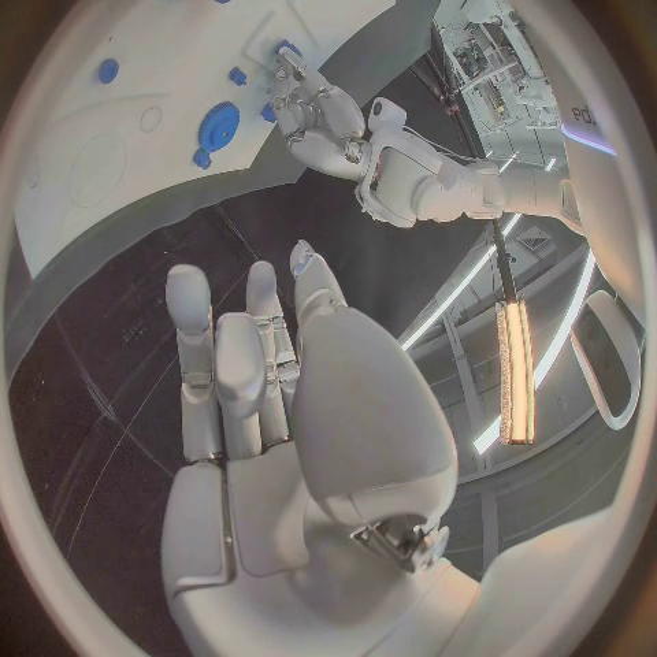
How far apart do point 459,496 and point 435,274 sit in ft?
5.033

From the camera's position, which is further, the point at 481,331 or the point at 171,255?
the point at 481,331

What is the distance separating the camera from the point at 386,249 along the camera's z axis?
1090 millimetres

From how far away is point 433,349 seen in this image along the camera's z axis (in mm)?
2623

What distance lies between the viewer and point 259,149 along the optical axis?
11.69 inches

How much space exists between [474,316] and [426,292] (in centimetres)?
215.3

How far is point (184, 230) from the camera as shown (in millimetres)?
624

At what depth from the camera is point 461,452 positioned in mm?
1739

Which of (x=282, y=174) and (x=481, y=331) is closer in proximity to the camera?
(x=282, y=174)

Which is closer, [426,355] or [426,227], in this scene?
[426,227]

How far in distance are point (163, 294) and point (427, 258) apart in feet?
4.941

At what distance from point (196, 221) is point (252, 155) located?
1.914ft

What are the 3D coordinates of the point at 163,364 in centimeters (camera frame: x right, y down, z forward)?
(-58.4, 10.9, 52.6)

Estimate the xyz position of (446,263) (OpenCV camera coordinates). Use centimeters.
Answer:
(93.0, -38.5, 116.5)

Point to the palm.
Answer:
[268, 513]

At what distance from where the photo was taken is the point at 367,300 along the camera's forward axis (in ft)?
4.023

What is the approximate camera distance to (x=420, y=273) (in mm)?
1183

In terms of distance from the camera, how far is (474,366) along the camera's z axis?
6.856ft
